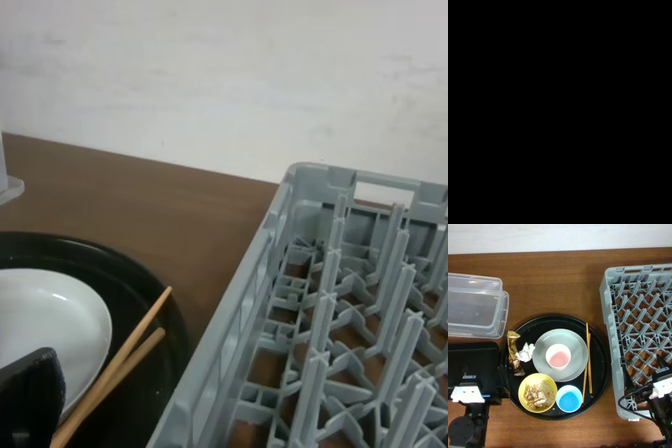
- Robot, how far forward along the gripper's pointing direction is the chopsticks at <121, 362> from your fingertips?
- 144 mm
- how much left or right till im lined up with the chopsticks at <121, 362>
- Left by 93 mm
